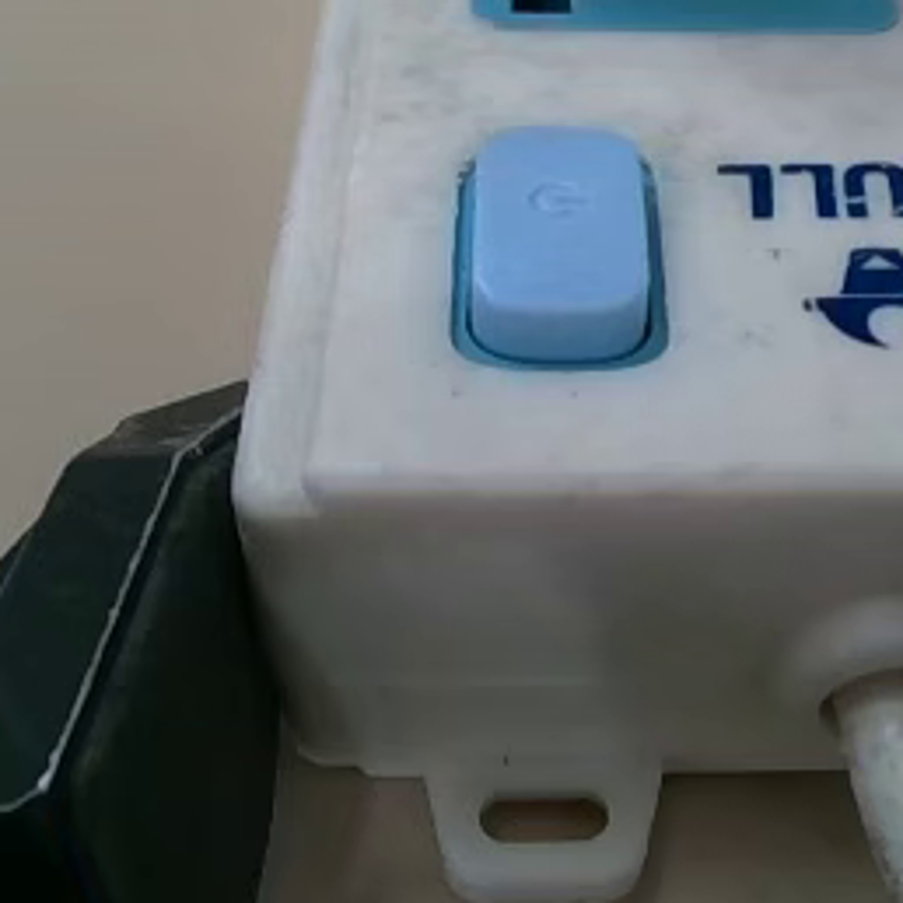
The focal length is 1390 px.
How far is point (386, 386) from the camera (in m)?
0.076
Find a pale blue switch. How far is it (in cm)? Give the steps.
Position in the image: (554, 197)
Edges: (470, 245), (649, 245)
Size in pixels = 649 - 470 = 179 px
True size ~ 1.0 cm
Depth = focal length * true size / size in pixels = 1390 * 1.0 / 179 = 7.8 cm
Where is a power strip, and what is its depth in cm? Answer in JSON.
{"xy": [750, 383], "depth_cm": 7.8}
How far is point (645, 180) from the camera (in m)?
0.085
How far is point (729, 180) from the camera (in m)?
0.089
